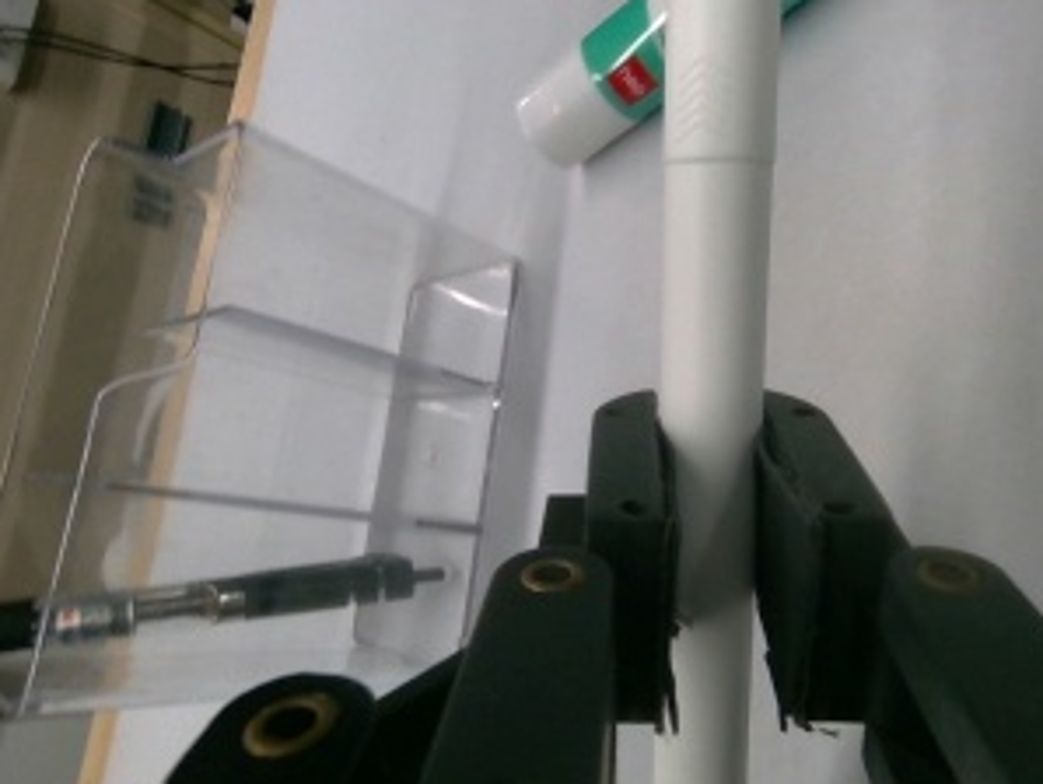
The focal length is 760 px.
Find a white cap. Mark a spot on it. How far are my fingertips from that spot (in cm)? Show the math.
Where the fingertips would meet: at (688, 463), depth ≈ 11.4 cm
White cap: at (575, 124), depth ≈ 20.2 cm
Forward = object depth − fingertip depth = 20.2 − 11.4 = 8.8 cm
Right of the fingertips ≈ -2.3 cm
Down from the fingertips ≈ -8.5 cm
Distance = √(forward² + right² + down²) = √(8.8² + (-2.3)² + (-8.5)²) = 12.4 cm
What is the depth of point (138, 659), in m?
0.150
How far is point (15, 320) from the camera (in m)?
1.201
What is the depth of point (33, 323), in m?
1.220
